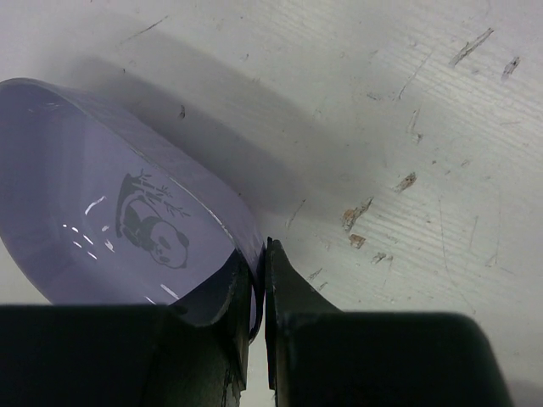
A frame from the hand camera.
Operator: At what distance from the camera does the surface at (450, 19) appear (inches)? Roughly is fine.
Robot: 5 inches.
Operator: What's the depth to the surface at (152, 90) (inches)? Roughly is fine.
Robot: 6 inches.
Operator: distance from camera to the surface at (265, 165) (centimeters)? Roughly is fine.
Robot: 16 centimeters.
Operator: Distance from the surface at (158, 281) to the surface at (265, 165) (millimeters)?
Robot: 96 millimeters.
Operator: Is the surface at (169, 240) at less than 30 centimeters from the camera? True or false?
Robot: True.
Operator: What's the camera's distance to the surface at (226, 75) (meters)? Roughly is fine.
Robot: 0.14 meters.
